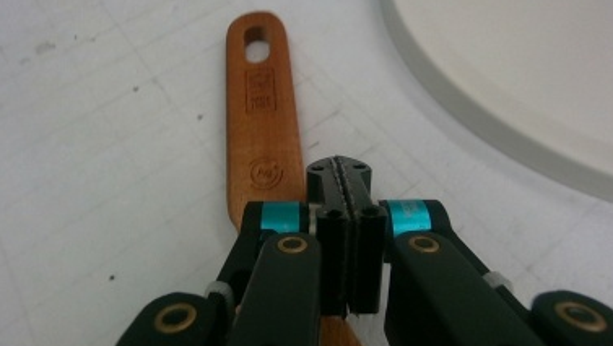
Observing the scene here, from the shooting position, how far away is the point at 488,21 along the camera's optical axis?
0.424 ft

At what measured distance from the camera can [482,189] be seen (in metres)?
0.11

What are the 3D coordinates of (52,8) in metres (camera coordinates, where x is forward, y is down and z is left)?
(0.160, -0.076, 0.117)

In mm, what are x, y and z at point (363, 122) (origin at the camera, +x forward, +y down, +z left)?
(126, -18, -20)

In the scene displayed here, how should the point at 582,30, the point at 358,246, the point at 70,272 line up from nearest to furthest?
the point at 358,246 < the point at 70,272 < the point at 582,30

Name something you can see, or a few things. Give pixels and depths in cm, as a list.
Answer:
- reddish-brown wooden spatula (264, 119): 12.5 cm

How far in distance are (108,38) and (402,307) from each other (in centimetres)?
15.8

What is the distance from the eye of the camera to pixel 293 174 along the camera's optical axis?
0.355 ft

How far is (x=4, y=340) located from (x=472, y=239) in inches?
5.36

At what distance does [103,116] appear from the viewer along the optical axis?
0.428ft

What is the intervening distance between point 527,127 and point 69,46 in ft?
0.59

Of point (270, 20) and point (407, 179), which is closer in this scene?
point (407, 179)

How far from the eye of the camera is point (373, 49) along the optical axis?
0.465 feet

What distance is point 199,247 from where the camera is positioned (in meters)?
0.11

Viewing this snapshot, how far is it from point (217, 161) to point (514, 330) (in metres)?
0.10

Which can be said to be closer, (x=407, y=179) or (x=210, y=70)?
(x=407, y=179)

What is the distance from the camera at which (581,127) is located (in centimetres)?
10.8

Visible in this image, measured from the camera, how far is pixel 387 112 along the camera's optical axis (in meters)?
0.13
